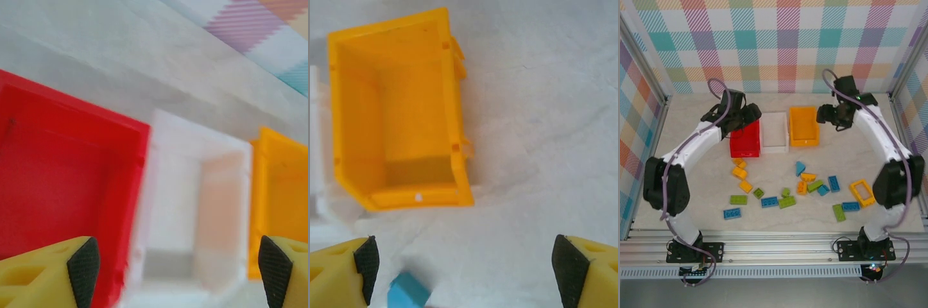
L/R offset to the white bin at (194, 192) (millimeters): 21 to the right
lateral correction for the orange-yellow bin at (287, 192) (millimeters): 161 to the right
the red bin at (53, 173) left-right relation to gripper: left
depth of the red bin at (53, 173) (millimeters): 241
